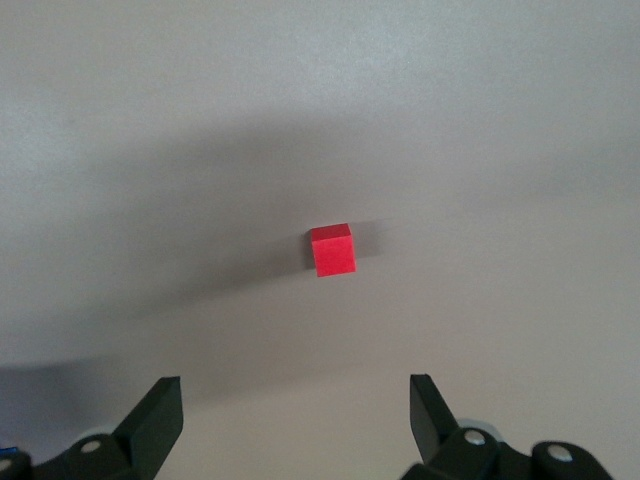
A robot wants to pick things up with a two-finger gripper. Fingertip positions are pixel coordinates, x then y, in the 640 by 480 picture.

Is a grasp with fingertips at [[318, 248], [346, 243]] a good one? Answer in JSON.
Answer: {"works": false, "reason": "too_narrow"}

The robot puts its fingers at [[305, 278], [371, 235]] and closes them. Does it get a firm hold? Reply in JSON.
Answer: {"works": true}

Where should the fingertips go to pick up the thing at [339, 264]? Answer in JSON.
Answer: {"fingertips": [[302, 250], [362, 240]]}

